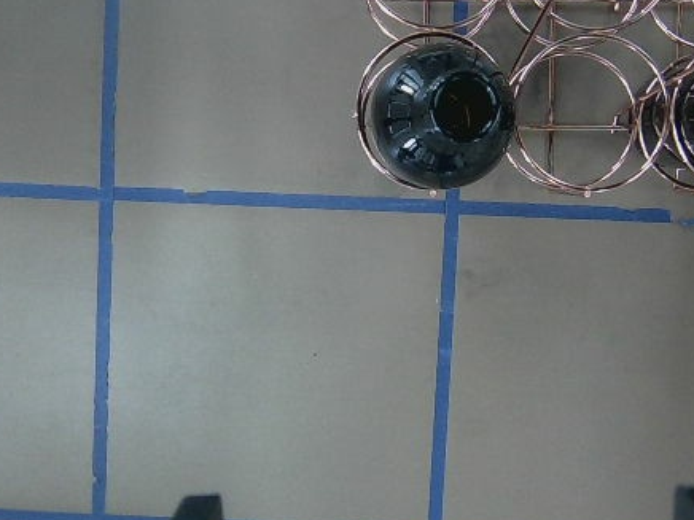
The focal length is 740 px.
Tell me the distance from the camera to pixel (508, 414). I need it in millimeters. Digits only.
Answer: 524
Along the viewing direction, how far away is pixel (104, 419)? I need it in millimeters. Digits only.
Answer: 545
Based on this photo, what's the distance between pixel (50, 174) and pixel (637, 290)? I need it in millimeters. Digits only.
Answer: 422
